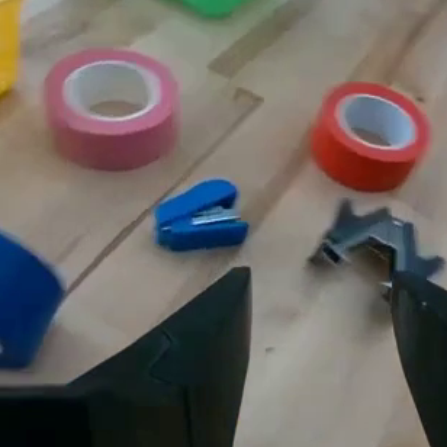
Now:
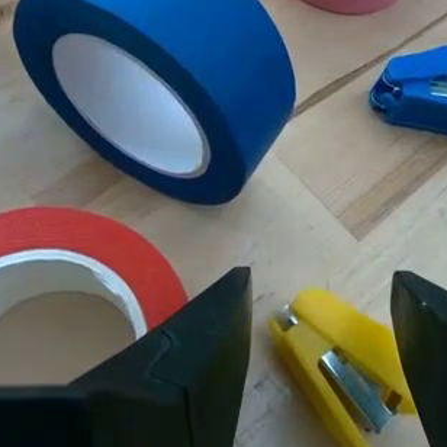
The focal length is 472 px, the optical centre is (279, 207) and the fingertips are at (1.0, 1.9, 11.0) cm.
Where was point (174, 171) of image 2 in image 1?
out of view
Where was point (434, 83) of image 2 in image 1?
[198, 214]
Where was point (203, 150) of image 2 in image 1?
out of view
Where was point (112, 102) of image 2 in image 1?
out of view
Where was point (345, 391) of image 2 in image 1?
out of view
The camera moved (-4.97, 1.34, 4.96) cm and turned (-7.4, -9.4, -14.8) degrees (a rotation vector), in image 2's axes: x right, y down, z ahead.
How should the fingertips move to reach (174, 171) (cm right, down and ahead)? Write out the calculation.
In image 1: out of view, so can't triangulate
Depth: about 12.0 cm
Right of the camera = (x - centre x) * depth / focal length = (174 - 279) * 12.0 / 472 = -2.7 cm
Down from the camera = (y - centre y) * depth / focal length = (171 - 207) * 12.0 / 472 = -0.9 cm
Offset = (right, down, depth) - fingertips = (-2.7, -0.9, 12.0) - (1.0, 1.9, 11.0) = (-3.7, -2.8, 1.0) cm
Is that point where the fingertips would close? no
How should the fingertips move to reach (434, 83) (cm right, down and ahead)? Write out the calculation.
In image 1: (198, 214)
Lens distortion: small
Without the rotation = (198, 214) rotated by (7.4, 9.4, 14.8) degrees = (284, 143)
Parallax in x = 284 - 434 = -150 px
Pixels from centre = 284 - 279 = 5 px
Depth = (focal length * move right - pixels from centre * move ahead) / parallax = (472 * (-4.97) - 5 * 4.96) / (-150) = (-2345.84 - 24.8) / (-150) = -2370.64 / (-150) = 15.8 cm
Right of the camera = (x - centre x) * depth / focal length = (434 - 279) * 15.8 / 472 = 5.2 cm
Down from the camera = (y - centre y) * depth / focal length = (83 - 207) * 15.8 / 472 = -4.2 cm
Offset = (right, down, depth) - fingertips = (5.2, -4.2, 15.8) - (1.0, 1.9, 11.0) = (4.2, -6.1, 4.8) cm
Is that point where the fingertips would close? no
